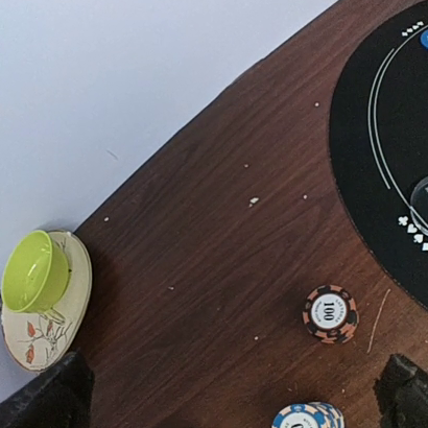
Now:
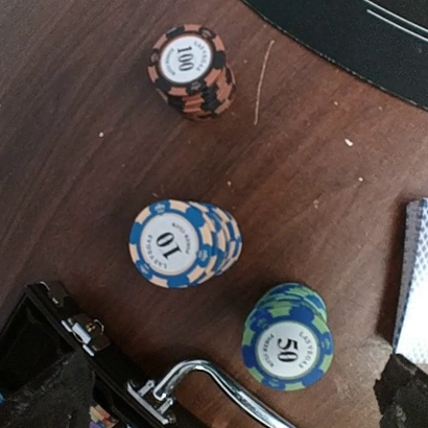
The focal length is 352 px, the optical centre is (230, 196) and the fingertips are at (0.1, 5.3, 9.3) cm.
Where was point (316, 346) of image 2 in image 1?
out of view
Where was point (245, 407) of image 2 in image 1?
out of view
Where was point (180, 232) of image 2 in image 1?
[308, 425]
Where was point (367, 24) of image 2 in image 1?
out of view
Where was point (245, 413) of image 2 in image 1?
out of view
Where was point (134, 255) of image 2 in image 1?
out of view
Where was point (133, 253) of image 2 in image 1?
out of view
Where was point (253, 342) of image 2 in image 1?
out of view
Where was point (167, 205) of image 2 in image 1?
[303, 407]
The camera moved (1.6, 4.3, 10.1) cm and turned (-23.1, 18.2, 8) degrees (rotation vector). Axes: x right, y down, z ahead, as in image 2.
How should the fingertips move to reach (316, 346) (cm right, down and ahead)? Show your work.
In image 1: out of view, so can't triangulate
Depth ≈ 13.7 cm
Right of the camera ≈ 3.6 cm
Down from the camera ≈ 6.3 cm
From the fingertips = (right, down, depth) - fingertips = (3.6, 6.3, 13.7) - (0.1, 5.3, 9.3) = (3.5, 1.0, 4.4) cm
Is that point where the fingertips would close? no
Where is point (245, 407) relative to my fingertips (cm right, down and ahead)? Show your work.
In image 1: out of view, so can't triangulate
Depth ≈ 17.8 cm
Right of the camera ≈ 0.9 cm
Down from the camera ≈ 12.1 cm
From the fingertips = (right, down, depth) - fingertips = (0.9, 12.1, 17.8) - (0.1, 5.3, 9.3) = (0.8, 6.8, 8.5) cm
Is that point where the fingertips would close? no
